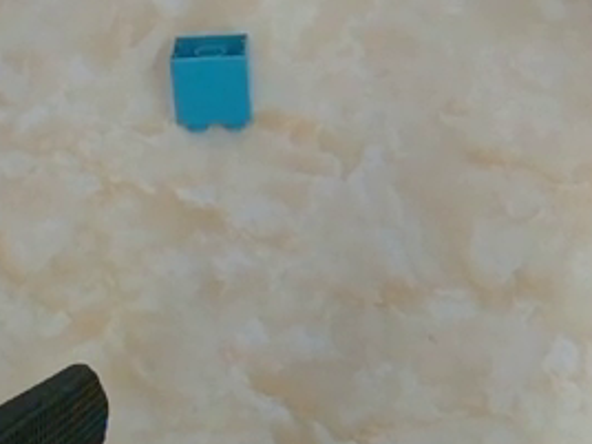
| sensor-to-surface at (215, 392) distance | 382 mm. |
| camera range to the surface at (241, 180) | 411 mm. |
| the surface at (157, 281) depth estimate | 397 mm. |
